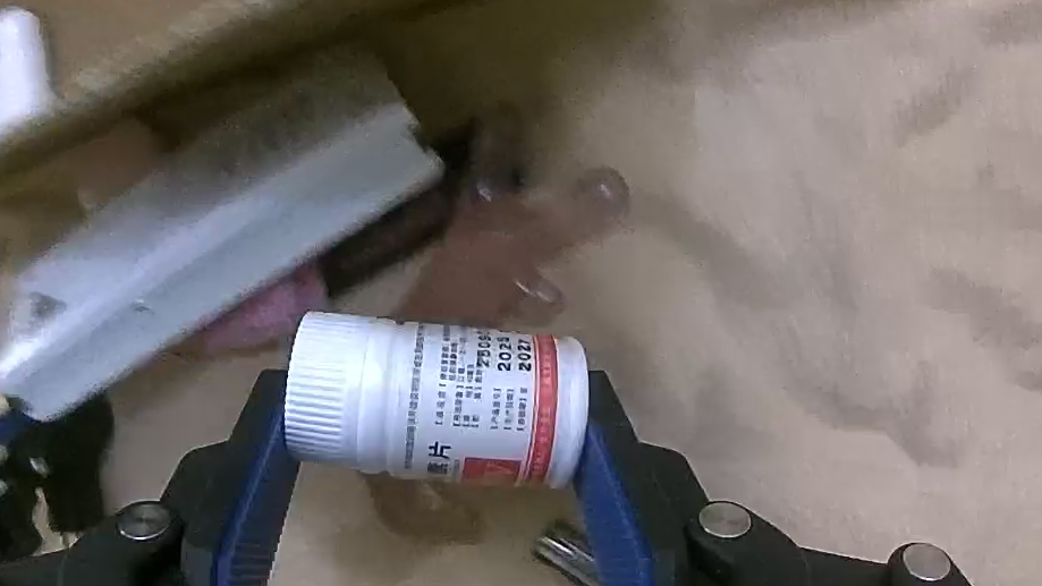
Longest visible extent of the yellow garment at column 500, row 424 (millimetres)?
I can't answer that: there isn't a yellow garment in the photo.
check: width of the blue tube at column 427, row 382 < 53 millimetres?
I can't answer that: there isn't a blue tube in the photo.
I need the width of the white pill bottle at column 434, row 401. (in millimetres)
25 millimetres
